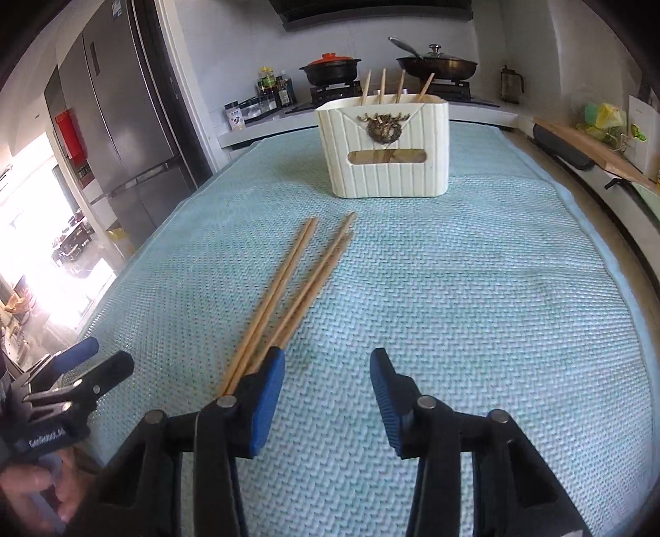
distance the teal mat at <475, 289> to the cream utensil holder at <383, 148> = 19.1 centimetres.
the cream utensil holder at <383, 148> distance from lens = 26.4 centimetres.
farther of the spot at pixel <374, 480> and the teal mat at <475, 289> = The teal mat at <475, 289>.
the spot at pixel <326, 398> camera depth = 15.8 centimetres.
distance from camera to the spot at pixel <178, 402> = 16.9 centimetres.
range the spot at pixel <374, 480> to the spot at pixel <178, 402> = 16.2 centimetres.
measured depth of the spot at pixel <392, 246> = 24.6 centimetres.
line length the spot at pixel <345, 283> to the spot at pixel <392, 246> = 6.6 centimetres.
